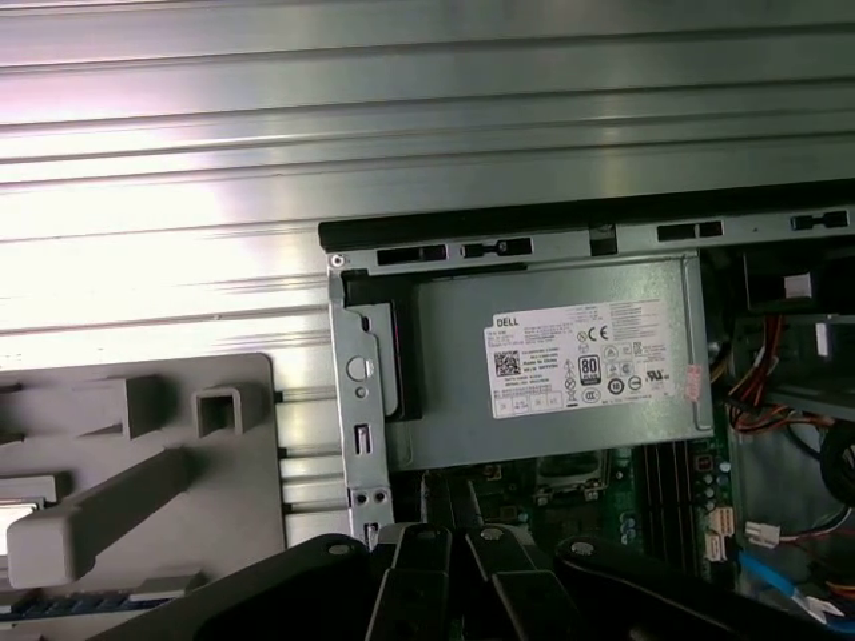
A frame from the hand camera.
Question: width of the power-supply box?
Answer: roughly 7.8 centimetres

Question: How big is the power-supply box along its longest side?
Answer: roughly 12.3 centimetres

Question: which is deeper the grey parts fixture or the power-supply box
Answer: the grey parts fixture

